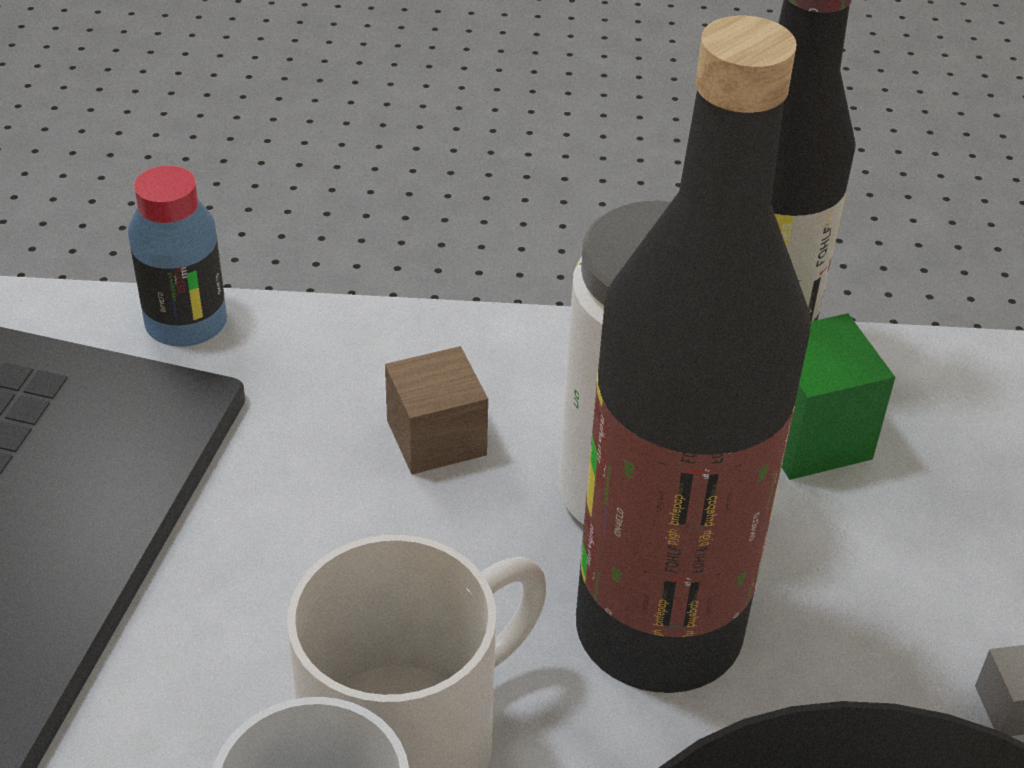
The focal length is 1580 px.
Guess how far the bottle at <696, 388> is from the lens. About 55.6 cm from the camera.
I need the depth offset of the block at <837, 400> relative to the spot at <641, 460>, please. By about 15.4 cm.
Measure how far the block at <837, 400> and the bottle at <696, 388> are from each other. ~20.8 cm
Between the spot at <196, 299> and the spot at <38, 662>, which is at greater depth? The spot at <196, 299> is more distant.
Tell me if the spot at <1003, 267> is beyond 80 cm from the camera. yes
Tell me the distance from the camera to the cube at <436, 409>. Depth: 74.7 cm.
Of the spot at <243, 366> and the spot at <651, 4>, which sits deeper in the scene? The spot at <651, 4> is the more distant one.
